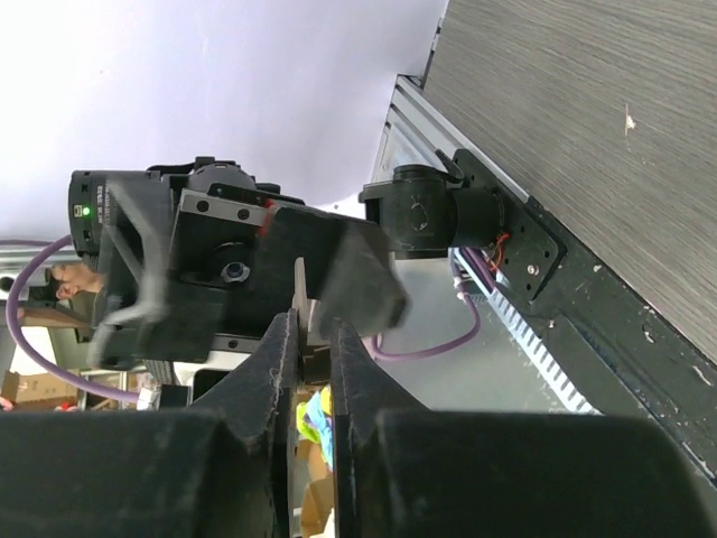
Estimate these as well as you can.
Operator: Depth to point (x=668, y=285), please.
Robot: 359 mm or so.
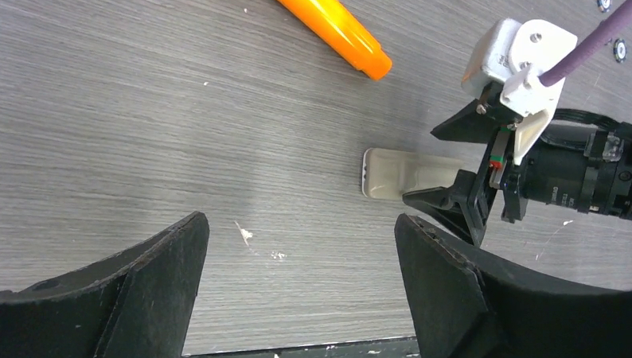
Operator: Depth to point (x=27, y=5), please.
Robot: 221 mm or so.
